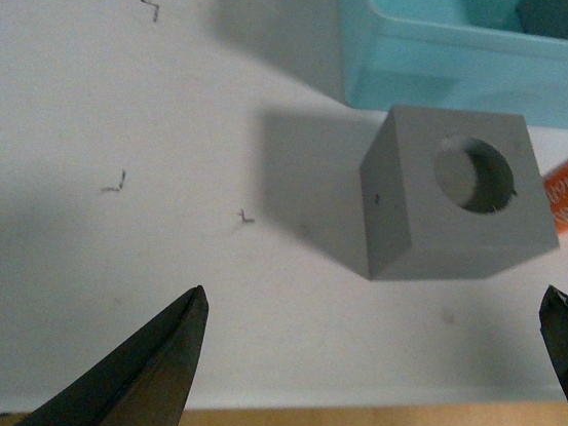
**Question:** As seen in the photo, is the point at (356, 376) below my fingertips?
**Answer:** yes

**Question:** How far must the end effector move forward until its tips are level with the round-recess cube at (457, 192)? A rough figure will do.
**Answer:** 0.14 metres

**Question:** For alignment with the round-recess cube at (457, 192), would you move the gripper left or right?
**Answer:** right

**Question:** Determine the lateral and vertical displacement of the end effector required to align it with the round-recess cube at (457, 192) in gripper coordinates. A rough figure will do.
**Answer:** 0.07 metres to the right, then 0.05 metres down

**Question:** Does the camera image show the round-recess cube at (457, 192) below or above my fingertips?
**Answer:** above

